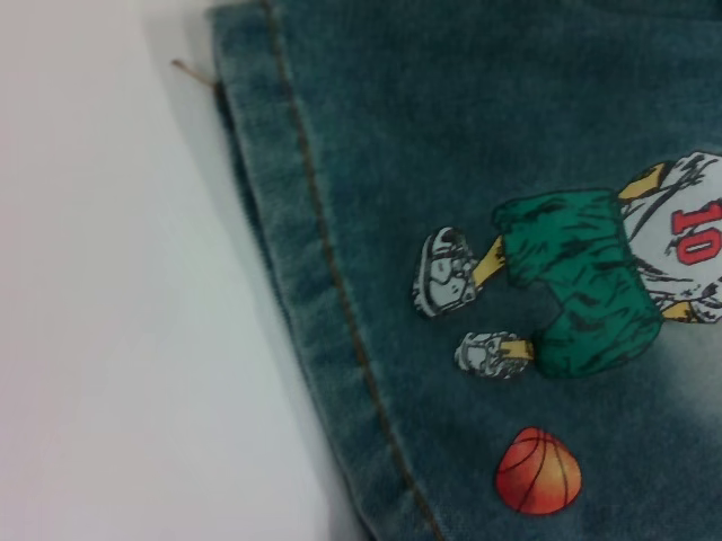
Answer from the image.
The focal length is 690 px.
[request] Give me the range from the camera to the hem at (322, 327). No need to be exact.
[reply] 19 cm
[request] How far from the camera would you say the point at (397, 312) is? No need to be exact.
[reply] 20 cm
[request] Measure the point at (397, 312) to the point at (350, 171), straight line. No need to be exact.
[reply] 4 cm
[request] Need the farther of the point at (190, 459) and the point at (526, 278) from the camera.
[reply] the point at (526, 278)
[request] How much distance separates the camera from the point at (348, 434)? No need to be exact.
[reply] 19 cm
